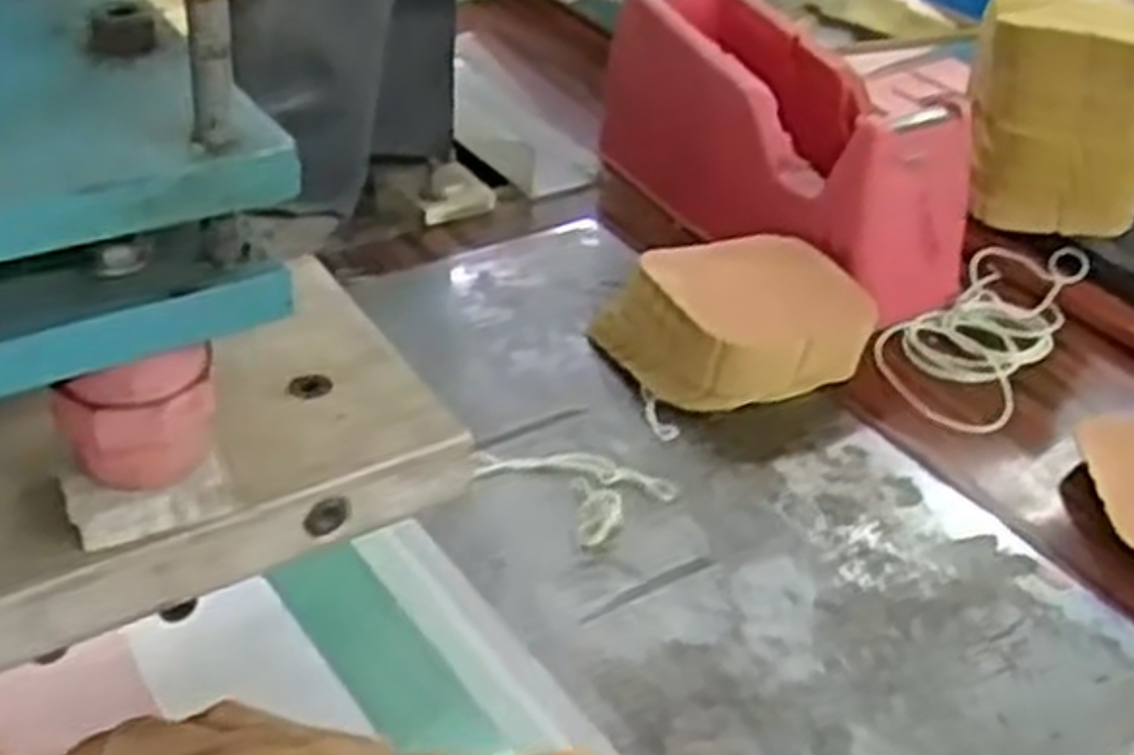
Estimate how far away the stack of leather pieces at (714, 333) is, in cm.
56.4
